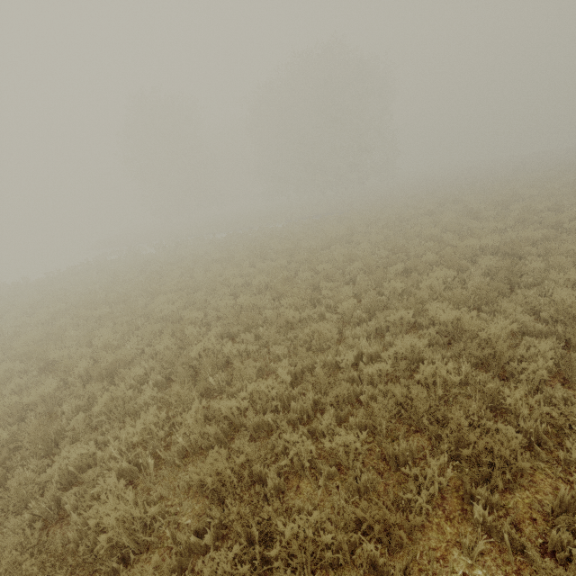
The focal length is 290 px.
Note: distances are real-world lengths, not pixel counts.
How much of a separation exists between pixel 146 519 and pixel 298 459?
6.22ft

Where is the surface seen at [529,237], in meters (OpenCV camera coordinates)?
(7.82, -1.65, 9.32)

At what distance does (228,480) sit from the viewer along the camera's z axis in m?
3.50

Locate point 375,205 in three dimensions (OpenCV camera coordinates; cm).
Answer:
(730, -685, 2395)

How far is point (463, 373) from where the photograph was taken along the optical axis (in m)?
4.64

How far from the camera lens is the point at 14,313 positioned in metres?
12.7

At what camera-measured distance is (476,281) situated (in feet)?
24.8

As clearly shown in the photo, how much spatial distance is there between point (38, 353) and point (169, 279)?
609 cm

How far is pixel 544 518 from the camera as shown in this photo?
2.94 meters

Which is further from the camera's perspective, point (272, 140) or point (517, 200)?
point (272, 140)

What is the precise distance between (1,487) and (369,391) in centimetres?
582

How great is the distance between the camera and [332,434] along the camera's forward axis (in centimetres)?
430

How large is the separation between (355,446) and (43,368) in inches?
337

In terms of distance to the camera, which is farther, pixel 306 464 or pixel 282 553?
pixel 306 464

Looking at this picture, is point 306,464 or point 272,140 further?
point 272,140

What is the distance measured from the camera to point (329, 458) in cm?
369

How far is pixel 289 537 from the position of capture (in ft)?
9.34

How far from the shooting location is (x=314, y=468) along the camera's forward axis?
3.91m

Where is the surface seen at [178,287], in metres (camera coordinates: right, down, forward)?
(-4.41, -0.02, 11.61)

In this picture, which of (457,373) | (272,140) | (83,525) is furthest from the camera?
(272,140)

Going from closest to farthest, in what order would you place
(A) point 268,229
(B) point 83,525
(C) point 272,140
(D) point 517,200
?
(B) point 83,525, (D) point 517,200, (A) point 268,229, (C) point 272,140

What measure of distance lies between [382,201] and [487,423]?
78.7 feet
